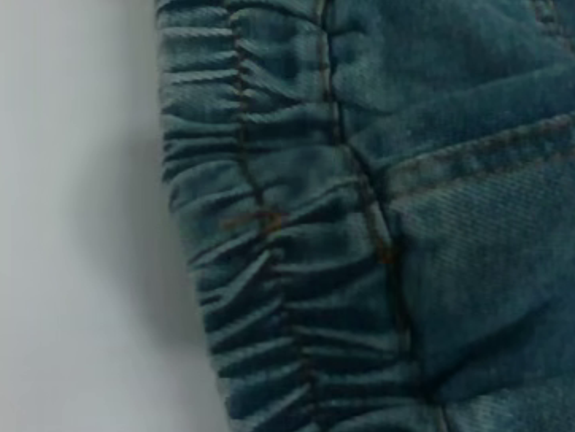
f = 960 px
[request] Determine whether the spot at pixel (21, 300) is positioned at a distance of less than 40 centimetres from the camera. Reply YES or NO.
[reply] YES
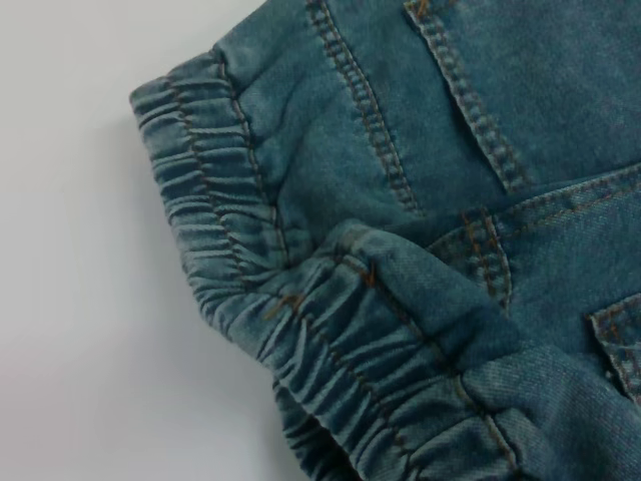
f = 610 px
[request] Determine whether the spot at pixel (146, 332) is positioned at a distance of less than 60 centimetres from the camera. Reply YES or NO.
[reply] YES
